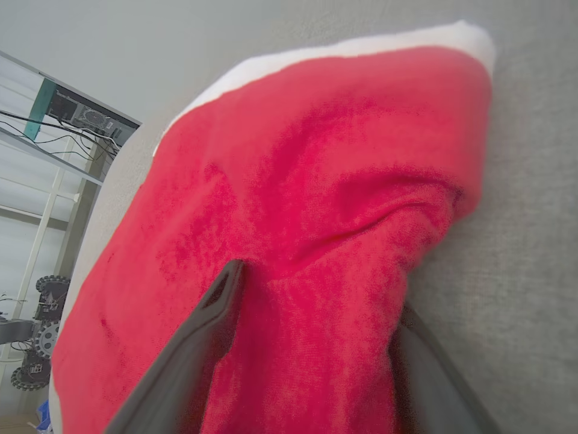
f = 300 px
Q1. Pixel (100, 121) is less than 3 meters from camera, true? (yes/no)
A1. Yes.

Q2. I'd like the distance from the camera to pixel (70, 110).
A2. 1.18 meters.

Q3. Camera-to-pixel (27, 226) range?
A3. 1.69 meters.

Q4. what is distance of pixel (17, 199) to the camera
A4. 1.65 meters.

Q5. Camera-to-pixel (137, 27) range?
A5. 0.61 meters.

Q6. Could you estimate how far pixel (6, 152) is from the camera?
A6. 1.61 meters.

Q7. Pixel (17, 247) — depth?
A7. 1.66 meters.

